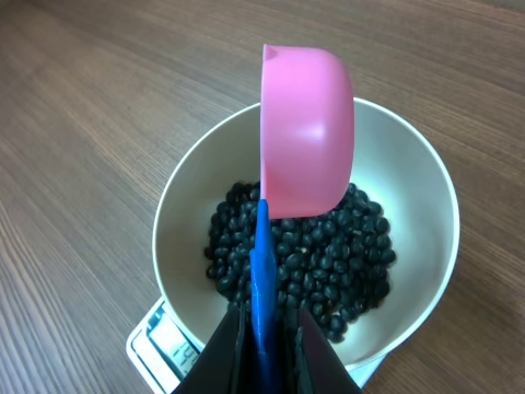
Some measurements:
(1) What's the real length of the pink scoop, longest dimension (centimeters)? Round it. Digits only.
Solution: 7
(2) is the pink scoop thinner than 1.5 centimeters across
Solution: No.
